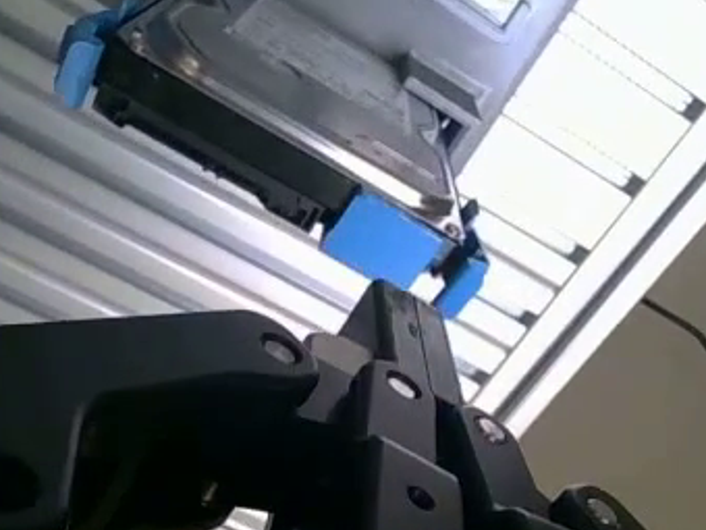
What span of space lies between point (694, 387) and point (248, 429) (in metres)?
1.393

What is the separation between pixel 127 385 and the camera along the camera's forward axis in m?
0.088

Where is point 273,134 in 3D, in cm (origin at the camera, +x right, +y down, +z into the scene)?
(-2.0, -3.2, 20.7)

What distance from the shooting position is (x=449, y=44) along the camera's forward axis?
33.8cm

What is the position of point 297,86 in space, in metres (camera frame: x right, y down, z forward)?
(-0.015, -0.049, 0.234)

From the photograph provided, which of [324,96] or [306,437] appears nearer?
[306,437]

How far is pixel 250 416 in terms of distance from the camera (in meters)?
0.103

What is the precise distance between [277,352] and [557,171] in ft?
0.925

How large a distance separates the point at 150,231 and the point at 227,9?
0.152 m

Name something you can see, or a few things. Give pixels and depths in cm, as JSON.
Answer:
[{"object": "disk", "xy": [266, 96], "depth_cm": 21.1}]

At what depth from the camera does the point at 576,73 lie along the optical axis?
1.149ft

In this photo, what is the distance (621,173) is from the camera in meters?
0.370

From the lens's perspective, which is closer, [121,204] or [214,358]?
[214,358]

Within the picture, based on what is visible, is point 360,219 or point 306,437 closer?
point 306,437

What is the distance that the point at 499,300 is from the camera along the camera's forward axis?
0.398 metres

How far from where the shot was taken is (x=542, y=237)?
0.383m

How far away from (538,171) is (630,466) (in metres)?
1.209

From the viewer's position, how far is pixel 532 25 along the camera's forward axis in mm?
334
